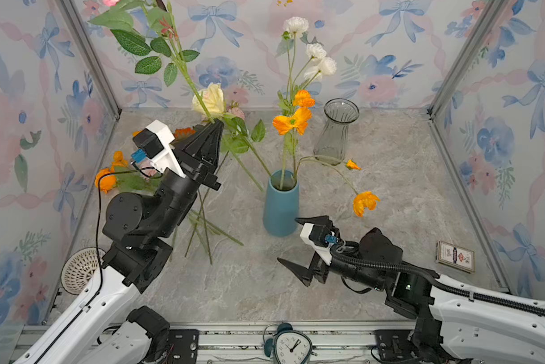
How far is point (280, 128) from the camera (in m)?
0.648
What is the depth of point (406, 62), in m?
1.118
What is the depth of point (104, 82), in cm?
113.9
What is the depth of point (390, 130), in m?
1.181
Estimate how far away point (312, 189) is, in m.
1.029
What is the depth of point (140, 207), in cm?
44.5
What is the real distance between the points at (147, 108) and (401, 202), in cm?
93.7
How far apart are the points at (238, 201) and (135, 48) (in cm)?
63.7
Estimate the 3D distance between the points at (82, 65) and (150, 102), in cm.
26.0
